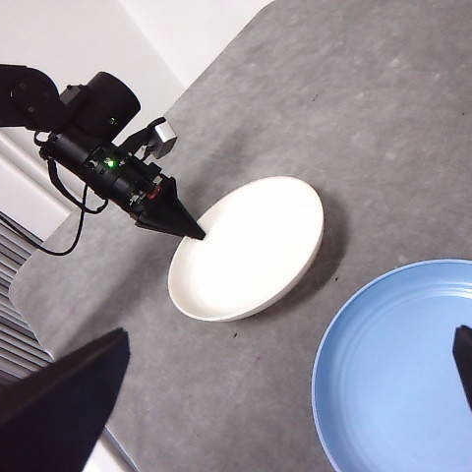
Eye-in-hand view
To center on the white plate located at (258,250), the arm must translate left.
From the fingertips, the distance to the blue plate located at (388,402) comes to 26.1 cm.
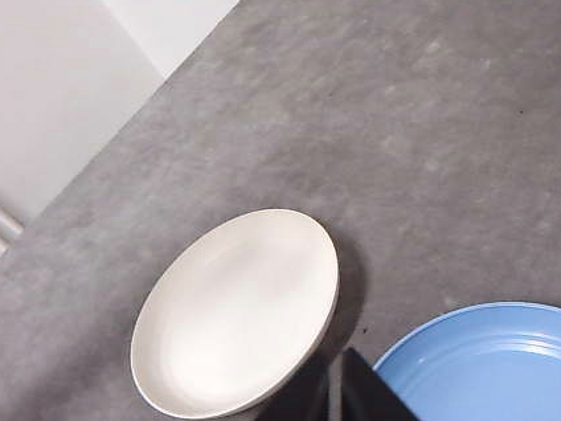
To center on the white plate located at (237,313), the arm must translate left.
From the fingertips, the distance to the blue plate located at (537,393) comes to 28.3 cm.
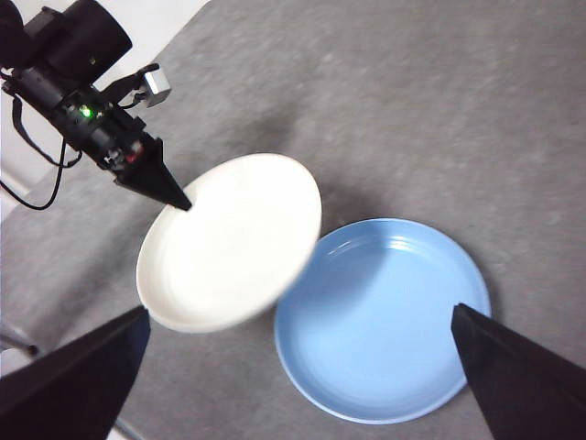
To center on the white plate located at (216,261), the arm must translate left.
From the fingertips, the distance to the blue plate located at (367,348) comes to 29.0 cm.
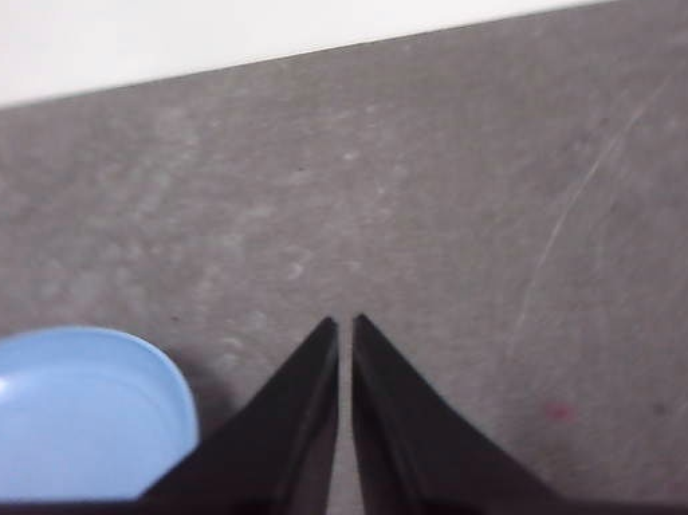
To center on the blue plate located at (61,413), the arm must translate left.
